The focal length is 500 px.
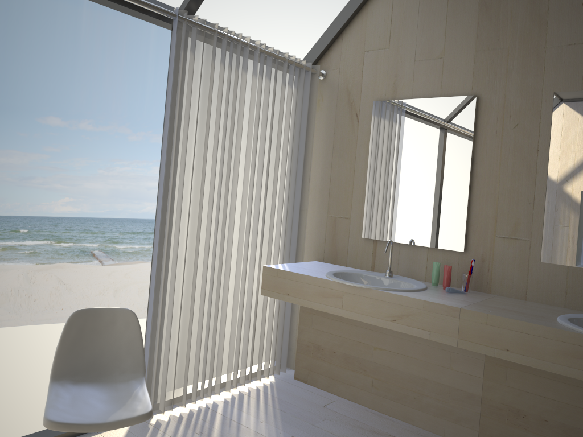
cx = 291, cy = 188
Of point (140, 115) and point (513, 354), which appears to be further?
point (140, 115)

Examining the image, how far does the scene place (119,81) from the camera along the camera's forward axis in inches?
490

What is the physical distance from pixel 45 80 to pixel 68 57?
2.46 feet

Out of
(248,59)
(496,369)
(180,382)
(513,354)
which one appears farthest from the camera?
(248,59)

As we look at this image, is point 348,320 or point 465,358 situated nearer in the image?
point 465,358

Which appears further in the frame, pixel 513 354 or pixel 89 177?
pixel 89 177

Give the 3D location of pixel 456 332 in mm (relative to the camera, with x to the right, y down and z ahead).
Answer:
(741, 646, 2265)

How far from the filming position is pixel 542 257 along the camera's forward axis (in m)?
2.55

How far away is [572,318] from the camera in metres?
2.19

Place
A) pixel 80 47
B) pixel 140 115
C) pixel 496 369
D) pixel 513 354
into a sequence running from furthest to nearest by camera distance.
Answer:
pixel 140 115
pixel 80 47
pixel 496 369
pixel 513 354

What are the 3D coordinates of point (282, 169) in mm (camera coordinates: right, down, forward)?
(-56, -118, 3218)

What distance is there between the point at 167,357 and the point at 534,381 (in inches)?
71.5

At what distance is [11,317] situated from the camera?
1134 cm

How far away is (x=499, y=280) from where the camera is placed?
2672 mm

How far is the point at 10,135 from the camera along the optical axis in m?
11.2

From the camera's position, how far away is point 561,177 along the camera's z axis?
2516 millimetres

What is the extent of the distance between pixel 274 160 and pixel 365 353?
4.25ft

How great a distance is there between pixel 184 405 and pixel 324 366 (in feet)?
3.03

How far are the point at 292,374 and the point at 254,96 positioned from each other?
187cm

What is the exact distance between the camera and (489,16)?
278 cm

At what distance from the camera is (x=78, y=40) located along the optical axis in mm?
11897

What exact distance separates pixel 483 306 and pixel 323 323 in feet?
3.76

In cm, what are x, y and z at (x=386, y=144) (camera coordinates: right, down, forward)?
(59, -27, 312)
